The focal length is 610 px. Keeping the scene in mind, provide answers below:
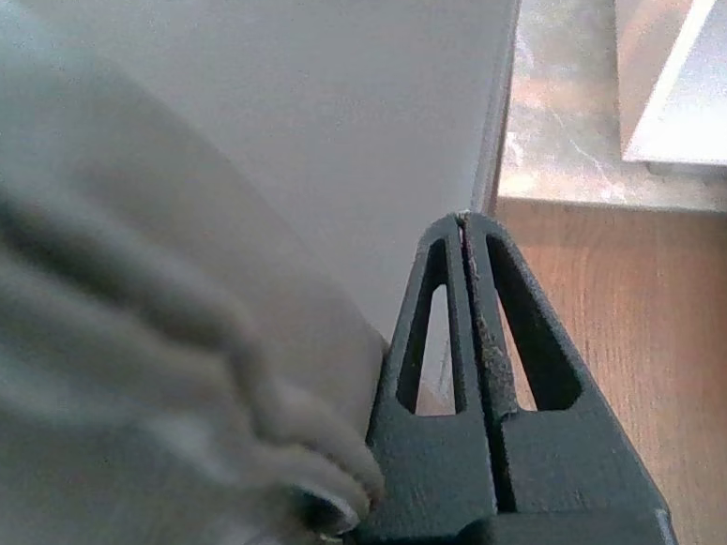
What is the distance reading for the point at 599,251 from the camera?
84.9 cm

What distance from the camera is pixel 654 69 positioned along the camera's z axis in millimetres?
640

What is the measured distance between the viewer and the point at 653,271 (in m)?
0.821

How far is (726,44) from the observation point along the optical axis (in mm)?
794

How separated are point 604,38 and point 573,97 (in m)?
0.135

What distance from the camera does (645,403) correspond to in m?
0.756

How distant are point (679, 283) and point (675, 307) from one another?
0.118 ft

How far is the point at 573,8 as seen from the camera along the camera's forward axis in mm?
1045

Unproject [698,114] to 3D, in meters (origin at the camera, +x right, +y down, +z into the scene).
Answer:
(0.444, -0.209, 0.758)

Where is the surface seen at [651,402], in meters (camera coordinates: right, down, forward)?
(0.371, 0.169, 0.755)

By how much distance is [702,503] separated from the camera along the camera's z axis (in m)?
0.701

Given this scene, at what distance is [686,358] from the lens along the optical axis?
0.766 meters

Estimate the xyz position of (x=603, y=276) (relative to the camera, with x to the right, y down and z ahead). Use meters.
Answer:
(0.341, 0.005, 0.833)

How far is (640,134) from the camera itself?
28.13 inches
